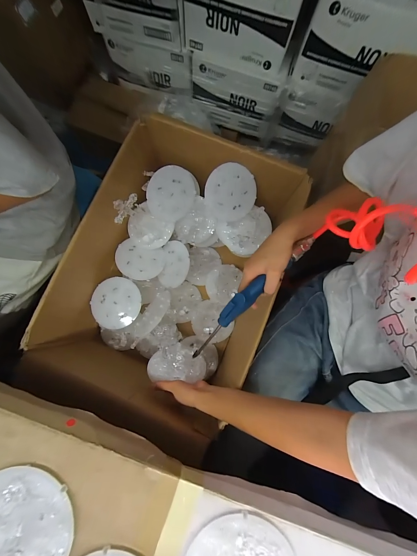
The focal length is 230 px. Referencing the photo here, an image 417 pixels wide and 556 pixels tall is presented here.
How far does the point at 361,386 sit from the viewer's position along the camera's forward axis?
429mm

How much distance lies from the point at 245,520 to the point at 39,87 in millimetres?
1745

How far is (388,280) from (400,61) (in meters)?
0.728

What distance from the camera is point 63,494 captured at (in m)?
0.263

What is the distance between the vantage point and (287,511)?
0.916ft

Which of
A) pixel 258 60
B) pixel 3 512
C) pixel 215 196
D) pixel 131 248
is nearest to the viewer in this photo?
pixel 3 512

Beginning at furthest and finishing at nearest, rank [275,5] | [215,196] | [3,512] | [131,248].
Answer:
[275,5], [131,248], [215,196], [3,512]

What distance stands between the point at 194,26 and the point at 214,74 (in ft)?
0.510

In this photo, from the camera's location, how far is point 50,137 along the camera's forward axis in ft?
1.394

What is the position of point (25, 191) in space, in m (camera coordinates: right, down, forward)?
(-0.242, -0.114, 0.301)

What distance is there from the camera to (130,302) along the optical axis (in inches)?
23.01

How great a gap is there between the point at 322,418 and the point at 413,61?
916mm

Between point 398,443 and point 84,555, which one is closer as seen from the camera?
point 398,443

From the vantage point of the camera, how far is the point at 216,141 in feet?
1.636

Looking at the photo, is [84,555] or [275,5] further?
[275,5]

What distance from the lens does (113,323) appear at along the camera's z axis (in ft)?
1.889

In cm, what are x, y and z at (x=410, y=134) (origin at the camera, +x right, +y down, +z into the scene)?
(23.8, -16.9, 26.9)

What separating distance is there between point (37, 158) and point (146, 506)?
460 millimetres

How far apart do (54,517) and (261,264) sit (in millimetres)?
392

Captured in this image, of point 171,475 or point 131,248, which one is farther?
point 131,248

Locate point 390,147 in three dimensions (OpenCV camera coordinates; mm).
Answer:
(236, -169, 295)

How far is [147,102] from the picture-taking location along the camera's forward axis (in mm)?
1124

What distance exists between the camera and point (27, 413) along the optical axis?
0.938 ft
